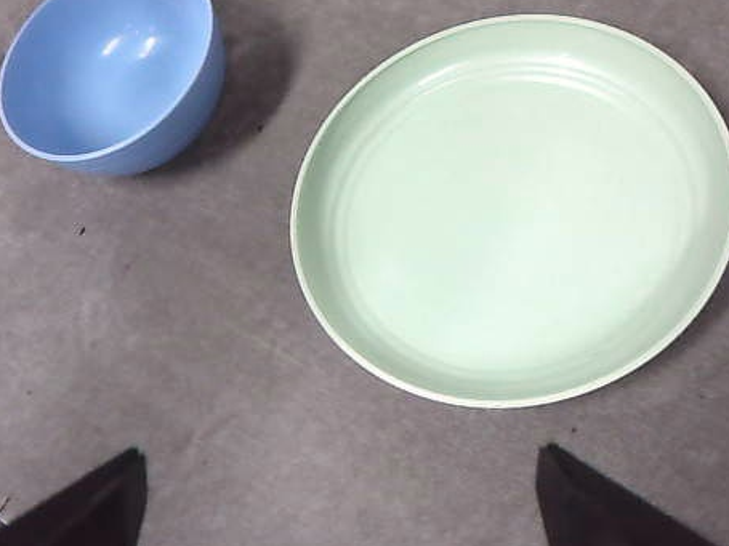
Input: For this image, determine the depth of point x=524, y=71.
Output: Roughly 15.0 inches from the viewpoint.
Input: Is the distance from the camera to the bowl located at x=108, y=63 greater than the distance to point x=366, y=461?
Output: yes
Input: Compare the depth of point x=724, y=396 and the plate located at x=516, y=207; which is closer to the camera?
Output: Point x=724, y=396 is nearer the lens.
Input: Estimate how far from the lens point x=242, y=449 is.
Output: Its depth is about 13.7 inches.
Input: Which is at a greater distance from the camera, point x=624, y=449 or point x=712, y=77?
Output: Point x=712, y=77, by depth.
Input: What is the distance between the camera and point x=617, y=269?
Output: It's about 13.0 inches away.
